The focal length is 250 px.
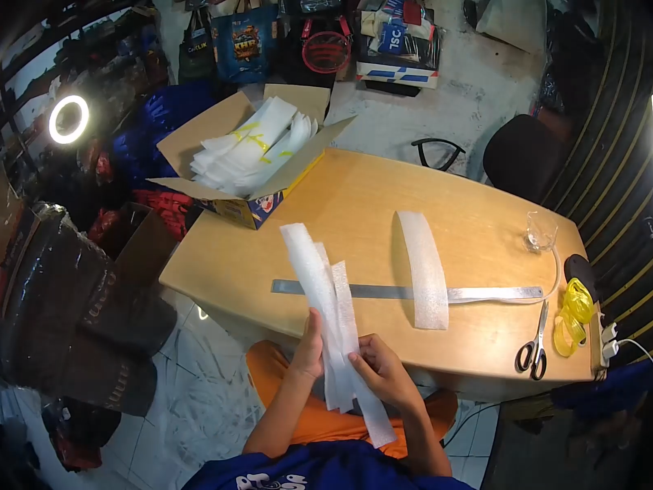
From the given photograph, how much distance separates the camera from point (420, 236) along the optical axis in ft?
1.71

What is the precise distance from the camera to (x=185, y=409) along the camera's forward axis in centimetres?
91.0

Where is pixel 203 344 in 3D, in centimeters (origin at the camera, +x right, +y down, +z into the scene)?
(-67.8, 53.7, 118.3)

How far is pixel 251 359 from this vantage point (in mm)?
652

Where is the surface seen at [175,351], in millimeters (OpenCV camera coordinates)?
(-851, 584, 1131)

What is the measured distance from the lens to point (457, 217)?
594 mm

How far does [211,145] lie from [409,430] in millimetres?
698

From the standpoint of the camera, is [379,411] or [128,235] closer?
[379,411]

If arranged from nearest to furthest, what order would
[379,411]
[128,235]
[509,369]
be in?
1. [379,411]
2. [509,369]
3. [128,235]

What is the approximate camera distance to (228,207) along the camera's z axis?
1.835ft

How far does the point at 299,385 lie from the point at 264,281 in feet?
0.73

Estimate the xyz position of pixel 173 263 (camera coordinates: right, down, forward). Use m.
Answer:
(-0.366, 0.039, 0.521)

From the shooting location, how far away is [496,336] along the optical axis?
401mm

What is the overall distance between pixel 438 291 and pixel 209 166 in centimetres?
58.0

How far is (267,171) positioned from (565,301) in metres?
0.84

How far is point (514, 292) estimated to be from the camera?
1.472 ft

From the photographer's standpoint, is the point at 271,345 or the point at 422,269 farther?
the point at 271,345

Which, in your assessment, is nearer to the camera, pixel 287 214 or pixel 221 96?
pixel 287 214

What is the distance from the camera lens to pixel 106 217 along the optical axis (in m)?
1.09

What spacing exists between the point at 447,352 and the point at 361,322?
0.559 feet

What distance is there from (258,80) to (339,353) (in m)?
1.53

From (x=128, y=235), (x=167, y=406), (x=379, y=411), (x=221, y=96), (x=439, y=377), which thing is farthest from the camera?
(x=221, y=96)

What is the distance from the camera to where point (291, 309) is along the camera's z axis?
45.6cm
